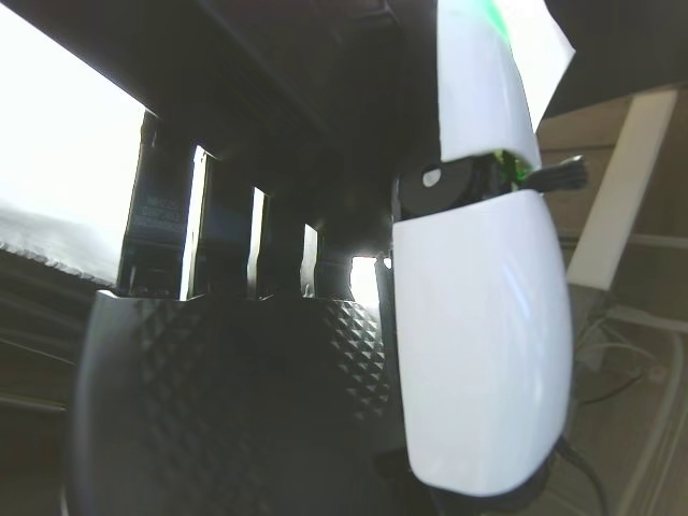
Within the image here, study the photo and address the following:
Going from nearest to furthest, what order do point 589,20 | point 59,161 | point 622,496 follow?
1. point 59,161
2. point 589,20
3. point 622,496

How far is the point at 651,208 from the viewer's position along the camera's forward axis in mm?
1880

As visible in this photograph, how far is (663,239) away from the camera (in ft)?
6.063

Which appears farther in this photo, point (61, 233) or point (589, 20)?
point (589, 20)

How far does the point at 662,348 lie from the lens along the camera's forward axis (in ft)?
5.884

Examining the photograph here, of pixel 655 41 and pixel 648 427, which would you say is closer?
pixel 655 41

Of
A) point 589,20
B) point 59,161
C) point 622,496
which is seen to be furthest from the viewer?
point 622,496

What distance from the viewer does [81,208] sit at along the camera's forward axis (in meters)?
0.333

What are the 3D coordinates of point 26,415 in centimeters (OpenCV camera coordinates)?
(-42.7, 17.1, 44.8)

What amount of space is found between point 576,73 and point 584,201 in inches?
49.90

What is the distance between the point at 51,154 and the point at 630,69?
1.094 m

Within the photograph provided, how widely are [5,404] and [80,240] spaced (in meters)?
0.271

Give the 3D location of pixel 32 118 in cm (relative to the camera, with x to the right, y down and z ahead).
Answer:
(-26.7, -13.7, 28.5)

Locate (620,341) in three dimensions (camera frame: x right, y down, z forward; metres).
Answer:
(1.414, 0.306, 1.873)

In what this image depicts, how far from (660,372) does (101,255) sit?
235.5cm

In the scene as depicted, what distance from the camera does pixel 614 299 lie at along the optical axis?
75.48 inches

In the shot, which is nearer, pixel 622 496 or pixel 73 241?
pixel 73 241

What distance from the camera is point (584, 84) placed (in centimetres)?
84.8

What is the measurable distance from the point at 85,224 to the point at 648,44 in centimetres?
106.7

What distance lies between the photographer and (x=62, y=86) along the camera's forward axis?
28.7 cm

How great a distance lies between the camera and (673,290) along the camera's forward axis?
181.0 cm

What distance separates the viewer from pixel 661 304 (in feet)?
5.989

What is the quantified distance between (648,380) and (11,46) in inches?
95.97
